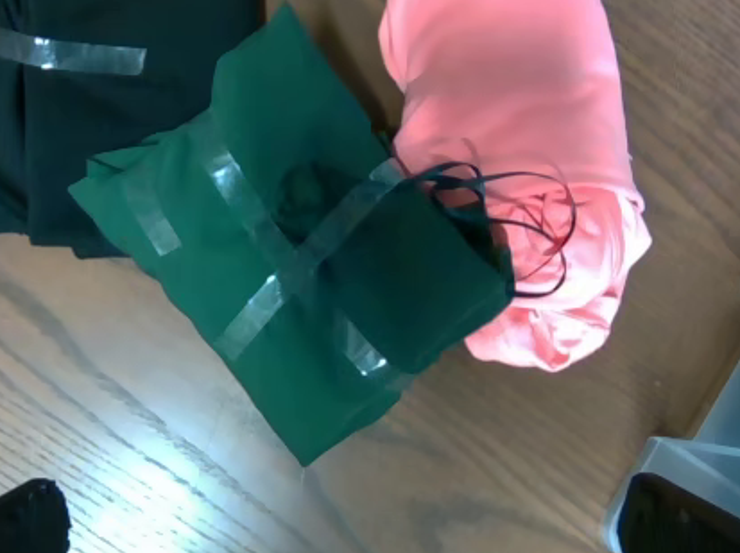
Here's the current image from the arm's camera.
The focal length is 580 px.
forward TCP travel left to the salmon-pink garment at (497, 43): 9 in
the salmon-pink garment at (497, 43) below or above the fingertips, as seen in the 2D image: Above
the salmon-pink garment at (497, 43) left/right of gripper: Right
